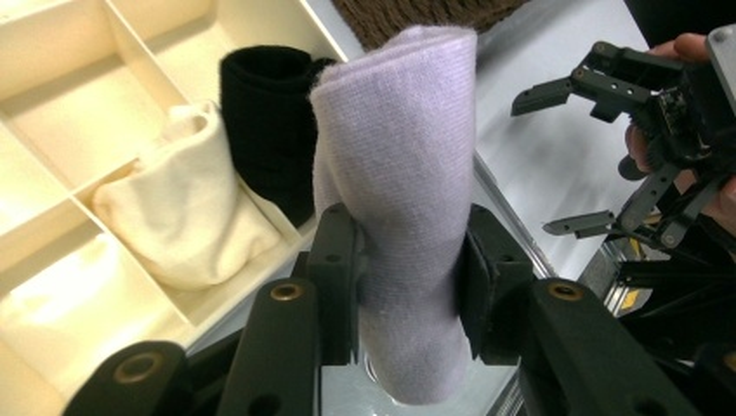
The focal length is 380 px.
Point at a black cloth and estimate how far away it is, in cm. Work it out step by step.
Position in the image: (259, 123)
Edge pixels: (259, 195), (278, 47)
Span in the image = sqrt((278 - 259)**2 + (195 - 47)**2) = 149 px
Physical span ~ 6.2 cm
Distance = focal length * physical span / span in the image = 380 * 6.2 / 149 = 15.8 cm
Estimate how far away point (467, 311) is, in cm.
8.9
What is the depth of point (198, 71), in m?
0.207
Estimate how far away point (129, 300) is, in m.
0.177
